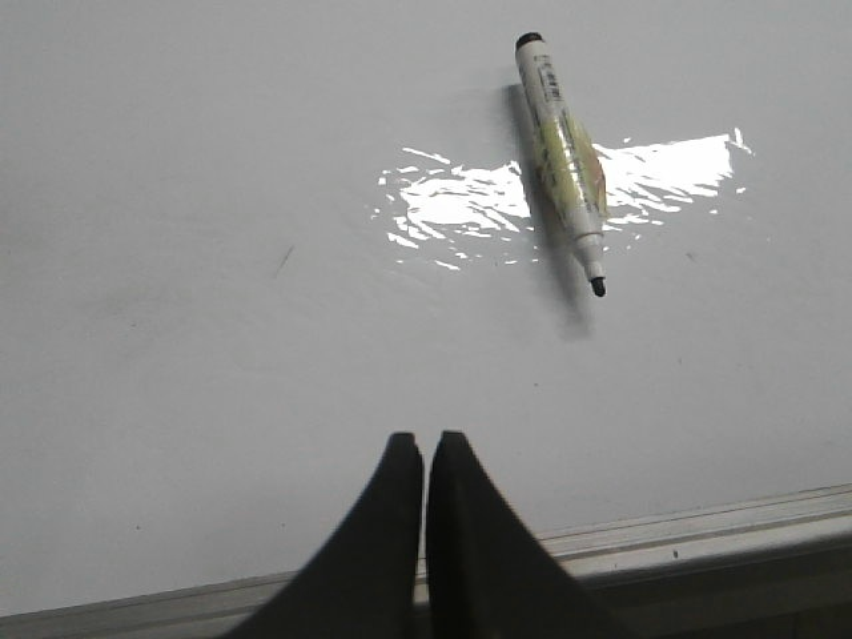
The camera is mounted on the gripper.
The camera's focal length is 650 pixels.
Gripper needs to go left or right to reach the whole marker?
Right.
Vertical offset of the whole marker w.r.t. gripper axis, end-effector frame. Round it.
1 in up.
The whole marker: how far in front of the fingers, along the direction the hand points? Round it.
About 7 in.
